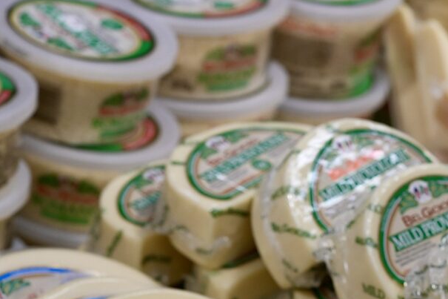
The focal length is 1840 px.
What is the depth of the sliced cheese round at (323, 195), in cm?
100.0
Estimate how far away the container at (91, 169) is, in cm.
117.5
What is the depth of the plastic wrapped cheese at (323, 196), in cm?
100.0
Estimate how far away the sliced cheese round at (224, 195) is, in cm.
102.3
